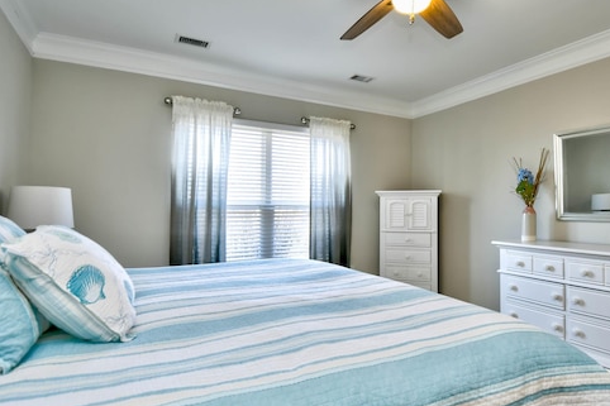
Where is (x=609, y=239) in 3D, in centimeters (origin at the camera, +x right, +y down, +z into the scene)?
(242, 29, 254)

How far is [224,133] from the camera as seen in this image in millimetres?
3544

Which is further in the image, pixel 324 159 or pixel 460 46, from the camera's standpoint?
pixel 324 159

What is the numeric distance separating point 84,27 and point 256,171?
5.88 ft

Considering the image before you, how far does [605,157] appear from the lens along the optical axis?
8.43 feet

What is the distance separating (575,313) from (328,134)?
9.31ft

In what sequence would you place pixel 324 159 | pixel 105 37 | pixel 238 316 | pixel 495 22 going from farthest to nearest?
1. pixel 324 159
2. pixel 105 37
3. pixel 495 22
4. pixel 238 316

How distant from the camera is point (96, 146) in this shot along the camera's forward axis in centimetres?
324

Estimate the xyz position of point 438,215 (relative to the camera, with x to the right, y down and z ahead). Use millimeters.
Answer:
(1623, 153, 4083)

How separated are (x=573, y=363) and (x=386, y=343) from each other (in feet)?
1.99

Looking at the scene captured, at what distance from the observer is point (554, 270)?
2457 millimetres

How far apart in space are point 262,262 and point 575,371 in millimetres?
2049

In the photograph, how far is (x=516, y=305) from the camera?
8.96 ft

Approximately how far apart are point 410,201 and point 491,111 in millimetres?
1274

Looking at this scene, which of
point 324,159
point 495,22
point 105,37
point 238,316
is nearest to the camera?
point 238,316

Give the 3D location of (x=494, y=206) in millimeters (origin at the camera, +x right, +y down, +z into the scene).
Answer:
(1965, 39, 3436)

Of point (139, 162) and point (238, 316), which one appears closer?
point (238, 316)

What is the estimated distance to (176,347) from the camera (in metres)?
1.11

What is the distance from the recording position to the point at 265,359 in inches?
38.7

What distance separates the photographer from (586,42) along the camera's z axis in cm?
260

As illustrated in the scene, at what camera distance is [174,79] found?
347cm

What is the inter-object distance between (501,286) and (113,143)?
11.9 ft

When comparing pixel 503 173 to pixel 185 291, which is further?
pixel 503 173
